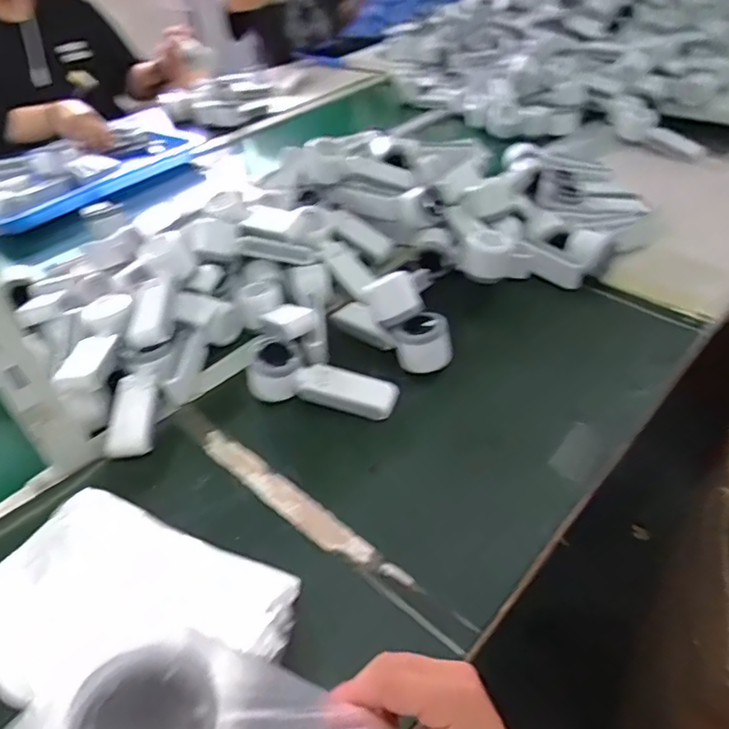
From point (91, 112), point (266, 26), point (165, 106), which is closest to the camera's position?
point (91, 112)

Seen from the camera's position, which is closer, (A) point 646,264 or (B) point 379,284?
(B) point 379,284

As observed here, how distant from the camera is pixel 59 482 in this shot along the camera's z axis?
590 mm

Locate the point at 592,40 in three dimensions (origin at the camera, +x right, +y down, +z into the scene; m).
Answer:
(0.528, -0.751, 1.322)

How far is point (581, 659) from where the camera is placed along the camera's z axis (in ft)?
3.44

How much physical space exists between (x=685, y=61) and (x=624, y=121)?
17.5 cm

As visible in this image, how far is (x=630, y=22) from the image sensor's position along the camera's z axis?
1.19 metres

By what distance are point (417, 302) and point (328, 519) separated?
283mm

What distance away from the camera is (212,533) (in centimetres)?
52.2

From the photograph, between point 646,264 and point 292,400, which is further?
point 646,264

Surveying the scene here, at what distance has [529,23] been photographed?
1.46 meters

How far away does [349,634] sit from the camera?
46.6 centimetres

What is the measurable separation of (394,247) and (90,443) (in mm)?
494

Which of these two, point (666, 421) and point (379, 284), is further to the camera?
point (666, 421)

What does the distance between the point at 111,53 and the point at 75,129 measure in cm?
72.4

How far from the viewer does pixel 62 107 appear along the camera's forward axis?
1.30 m

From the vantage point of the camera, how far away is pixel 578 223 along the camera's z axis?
0.83 m

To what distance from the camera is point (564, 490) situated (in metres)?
0.56

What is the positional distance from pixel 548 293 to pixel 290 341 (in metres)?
0.39

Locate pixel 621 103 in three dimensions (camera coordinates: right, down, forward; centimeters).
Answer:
(50.8, -51.6, 112.5)

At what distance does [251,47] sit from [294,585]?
75.89 inches

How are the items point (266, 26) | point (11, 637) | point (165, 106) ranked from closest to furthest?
point (11, 637), point (165, 106), point (266, 26)

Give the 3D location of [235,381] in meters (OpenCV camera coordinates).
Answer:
(-0.156, 0.020, 0.691)
